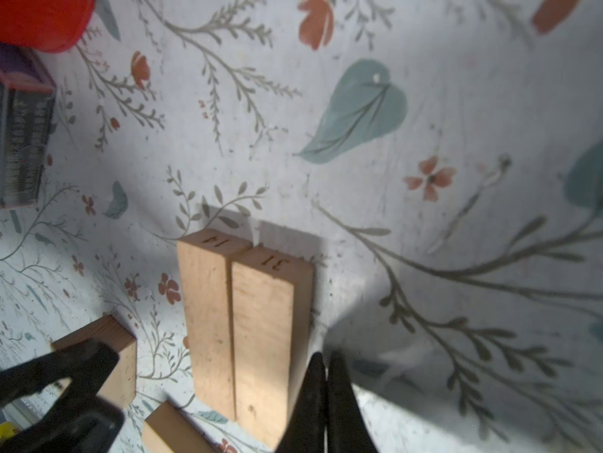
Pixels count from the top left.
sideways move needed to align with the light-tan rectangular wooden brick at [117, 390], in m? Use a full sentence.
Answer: The left/right gap between the gripper fingers and the light-tan rectangular wooden brick at [117, 390] measures 0.134 meters to the left.
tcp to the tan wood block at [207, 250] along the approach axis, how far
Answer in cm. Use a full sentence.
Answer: In the gripper's forward direction, the gap from the tips to the tan wood block at [207, 250] measures 1.4 centimeters.
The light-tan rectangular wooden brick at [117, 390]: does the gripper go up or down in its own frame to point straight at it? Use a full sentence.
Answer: In the end effector's frame, pointing straight at the light-tan rectangular wooden brick at [117, 390] requires the gripper to move down.
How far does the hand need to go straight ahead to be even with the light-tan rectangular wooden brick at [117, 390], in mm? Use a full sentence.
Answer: Ignoring sideways offset, the light-tan rectangular wooden brick at [117, 390] is ahead of the fingertips along the gripper's axis by 40 millimeters.
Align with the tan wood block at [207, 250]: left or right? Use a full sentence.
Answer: To reach the tan wood block at [207, 250], the hand has to go left.
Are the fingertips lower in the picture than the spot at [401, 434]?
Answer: No.
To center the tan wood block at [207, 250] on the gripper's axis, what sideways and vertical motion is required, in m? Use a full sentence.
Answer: The sideways and vertical offset from the gripper's axis to the tan wood block at [207, 250] is 0.040 meters to the left and 0.039 meters up.
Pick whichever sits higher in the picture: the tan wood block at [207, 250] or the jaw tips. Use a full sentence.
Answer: The tan wood block at [207, 250] is higher in the picture.
